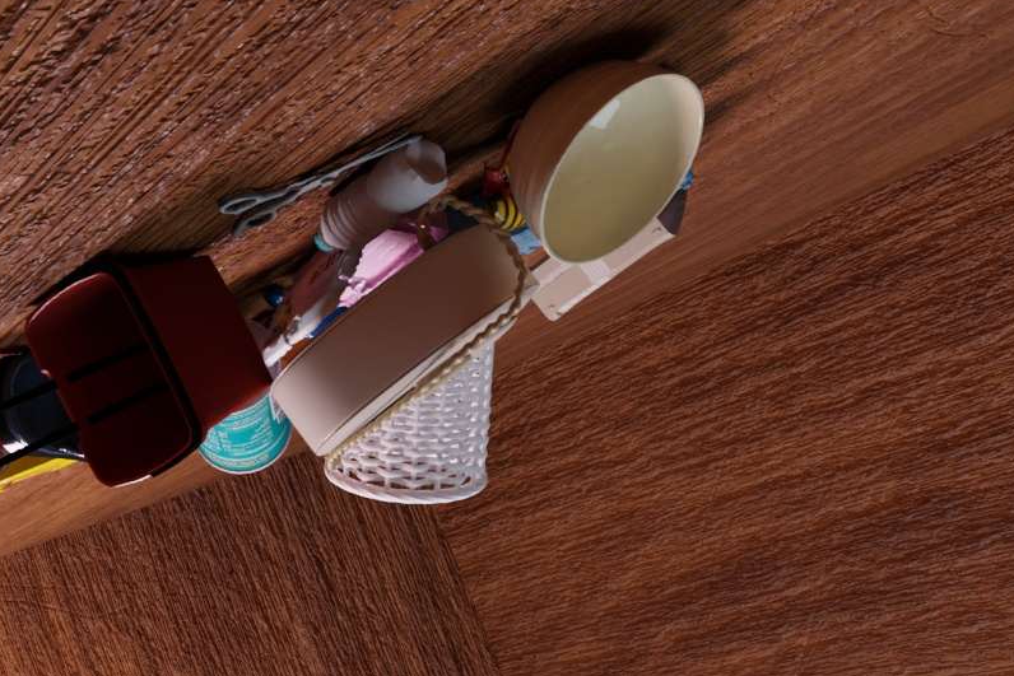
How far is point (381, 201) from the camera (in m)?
0.82
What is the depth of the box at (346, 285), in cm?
98.2
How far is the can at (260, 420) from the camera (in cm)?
111.1
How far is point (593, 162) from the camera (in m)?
0.78
